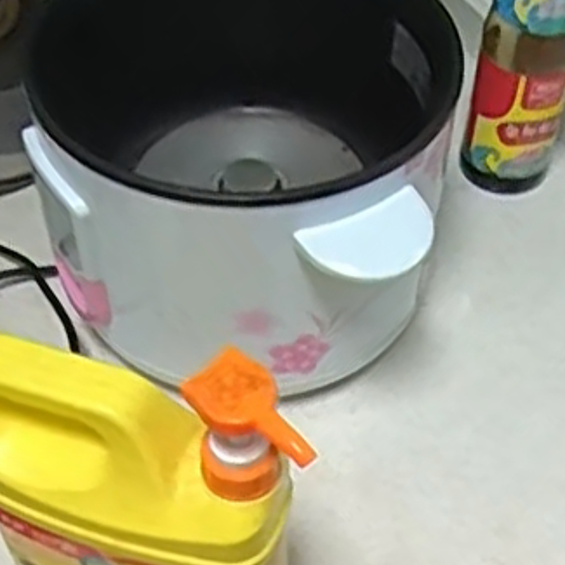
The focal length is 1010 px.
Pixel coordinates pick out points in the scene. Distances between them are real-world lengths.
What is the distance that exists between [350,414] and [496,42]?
309 mm

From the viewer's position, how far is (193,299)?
0.662m

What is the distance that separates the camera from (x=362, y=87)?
0.698 meters

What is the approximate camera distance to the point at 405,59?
0.673 m

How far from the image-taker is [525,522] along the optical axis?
0.604 m

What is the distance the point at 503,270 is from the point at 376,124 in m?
0.155

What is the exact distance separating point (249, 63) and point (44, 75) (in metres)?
0.141

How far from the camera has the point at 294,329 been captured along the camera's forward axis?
590mm

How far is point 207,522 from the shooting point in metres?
0.403

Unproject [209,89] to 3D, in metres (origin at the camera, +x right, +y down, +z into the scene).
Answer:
(-0.048, -0.128, 0.703)

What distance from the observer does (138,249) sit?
0.608 metres

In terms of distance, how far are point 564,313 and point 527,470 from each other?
0.510 feet

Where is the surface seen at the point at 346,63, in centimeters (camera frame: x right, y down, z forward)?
(4.3, -14.4, 69.3)

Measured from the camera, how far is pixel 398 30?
0.671 m

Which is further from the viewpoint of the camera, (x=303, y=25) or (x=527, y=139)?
(x=527, y=139)

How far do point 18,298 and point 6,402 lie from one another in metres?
0.324

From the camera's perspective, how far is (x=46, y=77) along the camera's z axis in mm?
632

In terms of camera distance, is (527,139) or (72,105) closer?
(72,105)

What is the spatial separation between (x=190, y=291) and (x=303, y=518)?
164 mm

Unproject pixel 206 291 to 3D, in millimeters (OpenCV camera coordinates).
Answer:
(-49, 6, 660)
